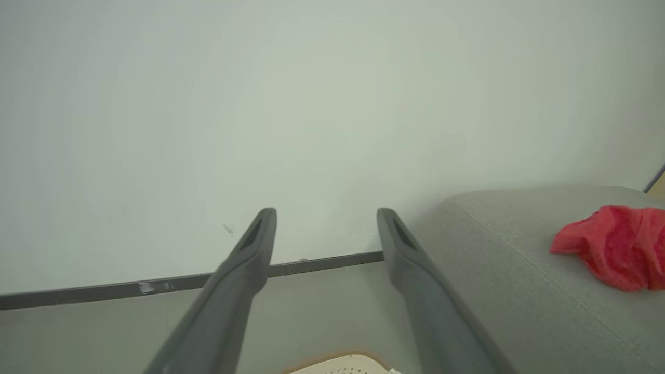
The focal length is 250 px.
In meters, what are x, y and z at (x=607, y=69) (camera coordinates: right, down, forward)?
(0.803, -0.378, 0.687)

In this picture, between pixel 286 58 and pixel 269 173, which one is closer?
pixel 286 58

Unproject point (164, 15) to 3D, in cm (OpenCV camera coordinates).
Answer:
(-22.7, -24.9, 33.1)

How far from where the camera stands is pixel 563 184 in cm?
97.5

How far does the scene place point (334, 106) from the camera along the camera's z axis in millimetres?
484

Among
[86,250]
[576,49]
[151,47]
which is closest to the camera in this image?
[151,47]

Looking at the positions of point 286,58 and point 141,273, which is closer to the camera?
point 286,58

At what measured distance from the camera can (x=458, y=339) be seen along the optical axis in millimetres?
63

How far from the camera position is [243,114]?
43.7 cm

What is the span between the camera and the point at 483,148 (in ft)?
2.271

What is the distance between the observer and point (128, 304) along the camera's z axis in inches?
21.43

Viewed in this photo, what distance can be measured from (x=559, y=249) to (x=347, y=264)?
20.24 inches

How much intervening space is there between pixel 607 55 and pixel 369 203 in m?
0.785

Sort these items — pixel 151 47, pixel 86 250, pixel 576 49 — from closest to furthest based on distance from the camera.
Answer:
1. pixel 151 47
2. pixel 86 250
3. pixel 576 49

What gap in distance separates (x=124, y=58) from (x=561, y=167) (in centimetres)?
125.6

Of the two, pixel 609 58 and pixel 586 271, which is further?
pixel 609 58

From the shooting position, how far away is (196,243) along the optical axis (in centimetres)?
55.6

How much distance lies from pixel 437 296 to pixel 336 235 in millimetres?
624

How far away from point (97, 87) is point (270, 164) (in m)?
0.282

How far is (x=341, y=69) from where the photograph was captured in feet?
1.473

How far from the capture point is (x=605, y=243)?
37.2cm

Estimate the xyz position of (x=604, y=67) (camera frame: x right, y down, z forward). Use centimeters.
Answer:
(78.7, -37.9, 67.9)

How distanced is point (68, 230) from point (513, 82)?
0.995m
